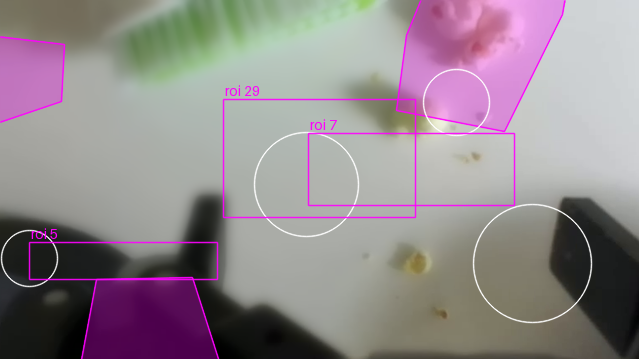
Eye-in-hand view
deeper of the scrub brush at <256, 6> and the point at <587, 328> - the point at <587, 328>
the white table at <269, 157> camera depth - 251 mm
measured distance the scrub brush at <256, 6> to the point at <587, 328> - 199 mm
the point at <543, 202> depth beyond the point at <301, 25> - 50 mm
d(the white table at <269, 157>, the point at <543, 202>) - 115 mm
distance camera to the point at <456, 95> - 247 mm
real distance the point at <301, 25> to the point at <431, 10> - 56 mm
